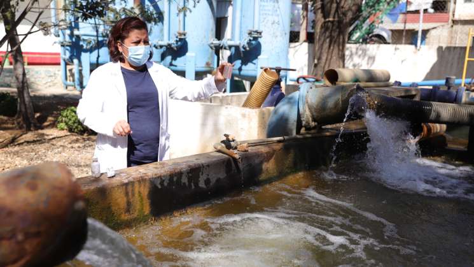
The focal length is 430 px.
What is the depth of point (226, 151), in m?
3.342
